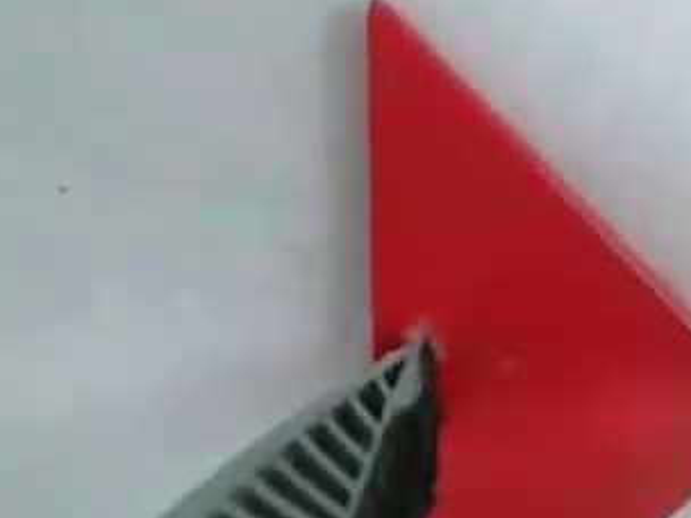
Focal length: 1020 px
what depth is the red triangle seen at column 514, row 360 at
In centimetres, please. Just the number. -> 12.4
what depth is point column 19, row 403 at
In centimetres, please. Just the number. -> 14.1
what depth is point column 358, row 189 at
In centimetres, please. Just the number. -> 12.9
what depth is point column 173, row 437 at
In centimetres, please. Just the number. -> 14.1
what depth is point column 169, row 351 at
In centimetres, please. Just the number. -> 13.7
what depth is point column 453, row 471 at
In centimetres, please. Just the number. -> 13.0
